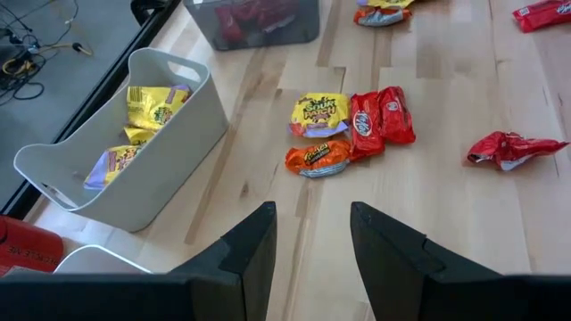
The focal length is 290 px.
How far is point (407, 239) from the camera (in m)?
0.074
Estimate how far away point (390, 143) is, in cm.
31.1
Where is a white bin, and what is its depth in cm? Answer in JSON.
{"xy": [126, 205], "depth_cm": 27.6}
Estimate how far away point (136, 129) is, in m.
0.362
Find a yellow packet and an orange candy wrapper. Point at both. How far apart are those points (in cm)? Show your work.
Yellow packet: pixel (319, 115), depth ≈ 33.6 cm
Orange candy wrapper: pixel (319, 160), depth ≈ 29.9 cm
Gap in the image plane ≈ 5.3 cm
Depth gap = 33.6 - 29.9 = 3.7 cm
Straight-line distance = sqrt(gap in the image plane^2 + depth gap^2) = sqrt(5.3^2 + 3.7^2) = 6.5 cm
